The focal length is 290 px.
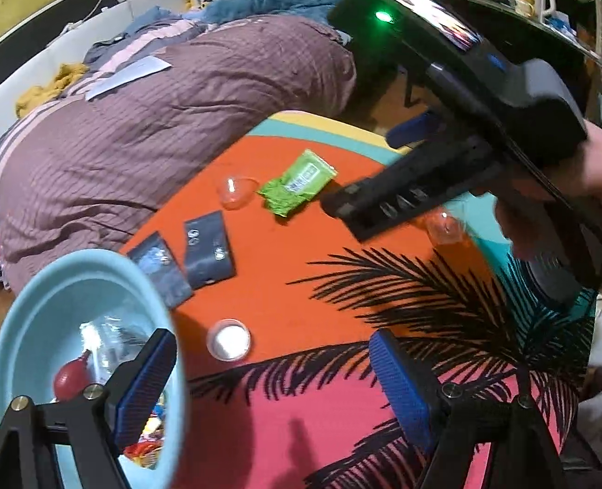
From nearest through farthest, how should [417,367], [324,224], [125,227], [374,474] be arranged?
[417,367] → [374,474] → [324,224] → [125,227]

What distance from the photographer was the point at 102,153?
0.46 m

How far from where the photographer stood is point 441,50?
81mm

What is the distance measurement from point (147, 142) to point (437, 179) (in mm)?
585

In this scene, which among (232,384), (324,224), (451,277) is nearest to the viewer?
(232,384)

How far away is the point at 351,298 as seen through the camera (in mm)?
272

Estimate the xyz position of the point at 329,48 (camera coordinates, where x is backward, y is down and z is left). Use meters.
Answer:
(-0.847, -0.699, -0.120)

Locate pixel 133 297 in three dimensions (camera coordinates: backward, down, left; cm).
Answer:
(-21.7, 4.6, 14.6)

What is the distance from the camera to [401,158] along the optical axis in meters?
0.13

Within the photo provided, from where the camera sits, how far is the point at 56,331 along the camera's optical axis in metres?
0.23

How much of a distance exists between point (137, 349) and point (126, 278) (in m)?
0.09

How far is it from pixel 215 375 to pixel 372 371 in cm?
14.4

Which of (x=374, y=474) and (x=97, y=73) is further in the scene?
(x=97, y=73)

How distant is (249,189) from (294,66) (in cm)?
61.1

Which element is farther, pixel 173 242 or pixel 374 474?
pixel 173 242

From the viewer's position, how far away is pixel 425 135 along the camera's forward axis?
0.19 metres

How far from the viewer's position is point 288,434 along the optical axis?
0.21 m

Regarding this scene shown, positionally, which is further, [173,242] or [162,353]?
[173,242]

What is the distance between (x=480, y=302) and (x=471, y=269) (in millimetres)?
38

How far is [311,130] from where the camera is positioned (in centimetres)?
42.9

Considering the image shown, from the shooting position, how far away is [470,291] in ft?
0.85

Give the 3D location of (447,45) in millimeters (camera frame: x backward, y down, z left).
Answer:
(-78, -75, -58)

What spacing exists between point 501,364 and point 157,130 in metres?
0.70
